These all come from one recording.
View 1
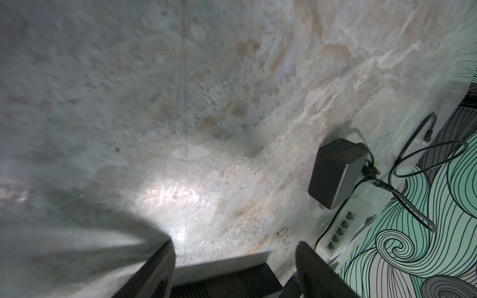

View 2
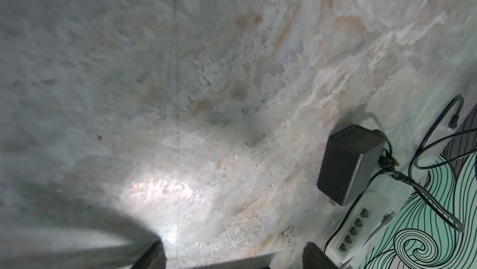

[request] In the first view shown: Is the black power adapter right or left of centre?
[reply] right
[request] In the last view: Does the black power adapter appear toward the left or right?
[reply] right
